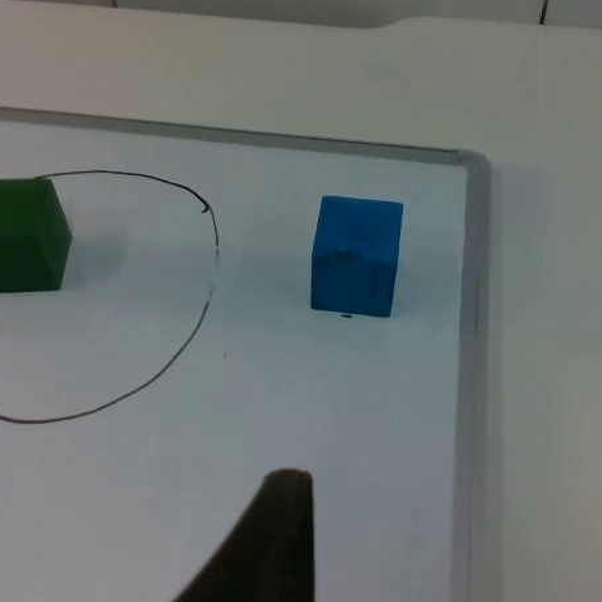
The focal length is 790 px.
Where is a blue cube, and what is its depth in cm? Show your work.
Pixel: (356, 254)
Endpoints: (348, 316), (361, 198)
Size in pixels = √((361 - 348)² + (316 - 198)²) = 119 px
Physical size ≈ 7.1 cm
Distance from the camera = focal length × physical size / size in pixels = 790 × 7.1 / 119 = 47.1 cm
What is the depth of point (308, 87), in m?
0.64
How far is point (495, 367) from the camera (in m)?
0.46
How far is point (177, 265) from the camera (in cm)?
50.7
